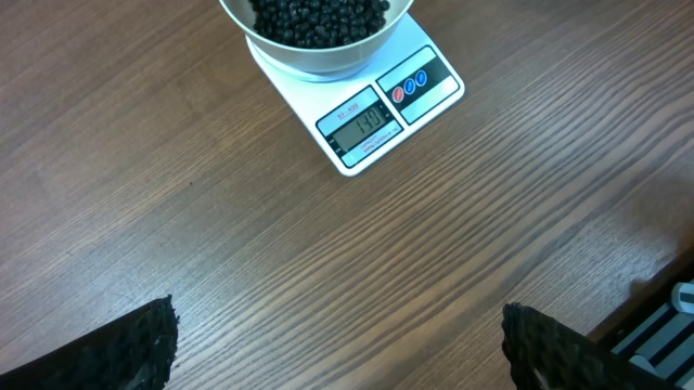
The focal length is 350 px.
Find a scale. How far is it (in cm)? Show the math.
Location: (362, 107)
Edges: (296, 113), (415, 22)
Size in pixels = √((415 − 296)² + (113 − 22)²) = 150 px
Real size ≈ 15.0 cm
Distance from the camera = focal length × real size ÷ size in pixels = 350 × 15.0 ÷ 150 = 35.0 cm
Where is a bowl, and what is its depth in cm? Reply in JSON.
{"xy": [331, 60], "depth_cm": 27.4}
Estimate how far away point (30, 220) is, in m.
0.336
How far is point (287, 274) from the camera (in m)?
0.330
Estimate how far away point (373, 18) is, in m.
0.320
